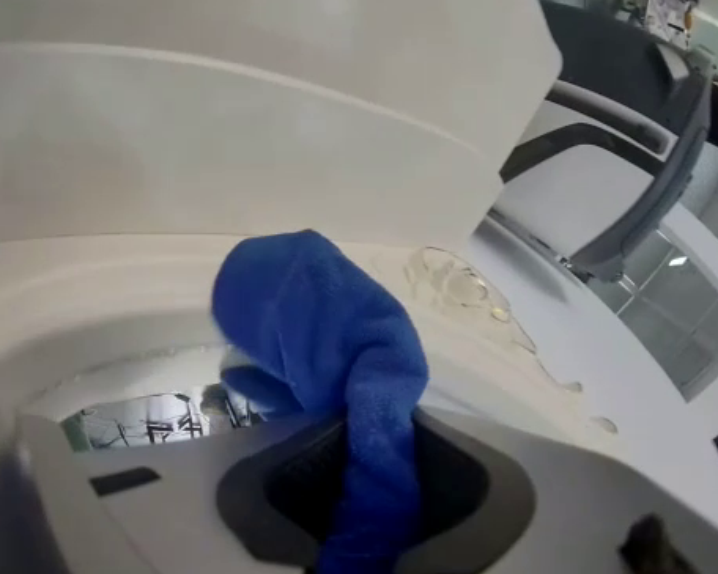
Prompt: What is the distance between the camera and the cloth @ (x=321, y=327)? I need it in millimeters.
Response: 99 mm.

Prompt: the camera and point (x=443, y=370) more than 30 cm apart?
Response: Nope.

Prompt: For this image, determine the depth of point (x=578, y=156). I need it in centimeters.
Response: 35.1 cm.

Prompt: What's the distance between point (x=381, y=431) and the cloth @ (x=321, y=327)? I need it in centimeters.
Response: 4.8 cm.

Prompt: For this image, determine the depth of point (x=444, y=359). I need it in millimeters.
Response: 153 mm.

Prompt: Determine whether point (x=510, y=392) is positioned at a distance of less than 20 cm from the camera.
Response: Yep.

